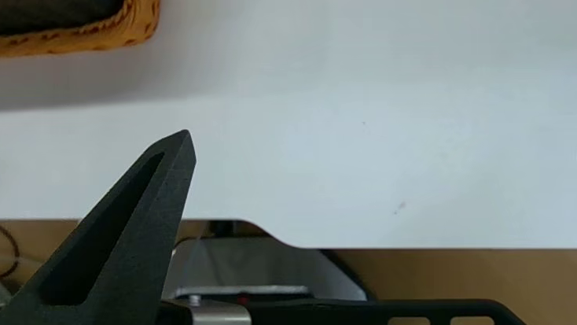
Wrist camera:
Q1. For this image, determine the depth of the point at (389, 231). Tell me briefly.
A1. Looking through the camera, the point at (389, 231) is about 16.4 inches away.

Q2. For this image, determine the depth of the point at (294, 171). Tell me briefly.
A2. Looking through the camera, the point at (294, 171) is about 17.5 inches away.

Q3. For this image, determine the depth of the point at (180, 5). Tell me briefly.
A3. Looking through the camera, the point at (180, 5) is about 19.8 inches away.

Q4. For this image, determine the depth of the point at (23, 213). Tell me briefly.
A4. Looking through the camera, the point at (23, 213) is about 19.8 inches away.

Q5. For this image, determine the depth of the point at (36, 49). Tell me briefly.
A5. Looking through the camera, the point at (36, 49) is about 17.8 inches away.

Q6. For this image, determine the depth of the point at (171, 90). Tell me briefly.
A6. Looking through the camera, the point at (171, 90) is about 19.3 inches away.

